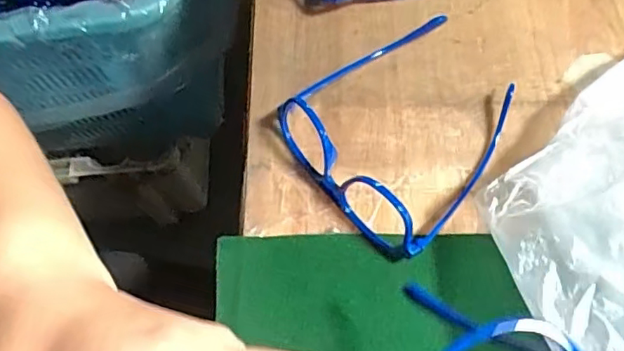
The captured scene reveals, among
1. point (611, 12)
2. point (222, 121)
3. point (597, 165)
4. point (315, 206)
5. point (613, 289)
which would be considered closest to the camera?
point (613, 289)

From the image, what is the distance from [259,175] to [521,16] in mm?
221

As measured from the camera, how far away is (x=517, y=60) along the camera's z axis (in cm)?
37.6

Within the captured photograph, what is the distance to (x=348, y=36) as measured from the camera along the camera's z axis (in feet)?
1.28

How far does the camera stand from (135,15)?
0.55 m

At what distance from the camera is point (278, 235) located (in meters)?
0.34

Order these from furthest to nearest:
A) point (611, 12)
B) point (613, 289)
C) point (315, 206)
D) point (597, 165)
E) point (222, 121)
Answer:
1. point (222, 121)
2. point (611, 12)
3. point (315, 206)
4. point (597, 165)
5. point (613, 289)

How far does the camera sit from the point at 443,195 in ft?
1.12

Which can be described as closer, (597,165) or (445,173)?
(597,165)

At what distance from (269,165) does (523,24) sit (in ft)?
0.68

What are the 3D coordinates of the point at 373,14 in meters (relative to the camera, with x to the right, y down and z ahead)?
(0.045, -0.116, 0.393)

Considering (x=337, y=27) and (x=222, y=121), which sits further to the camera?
(x=222, y=121)

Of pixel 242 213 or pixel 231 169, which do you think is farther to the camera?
pixel 231 169

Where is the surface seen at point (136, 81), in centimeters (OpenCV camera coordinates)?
(-19.3, -10.5, 62.9)

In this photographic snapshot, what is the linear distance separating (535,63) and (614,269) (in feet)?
0.56

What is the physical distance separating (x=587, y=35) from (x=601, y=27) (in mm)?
13

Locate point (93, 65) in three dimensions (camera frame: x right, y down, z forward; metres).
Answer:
(-0.237, -0.120, 0.620)

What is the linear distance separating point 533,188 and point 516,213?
17 mm

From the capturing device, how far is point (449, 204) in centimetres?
33.7

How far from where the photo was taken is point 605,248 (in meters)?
0.26

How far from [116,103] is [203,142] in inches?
9.55

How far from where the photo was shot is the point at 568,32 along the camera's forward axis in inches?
14.99

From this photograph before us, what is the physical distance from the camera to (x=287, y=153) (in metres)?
0.36
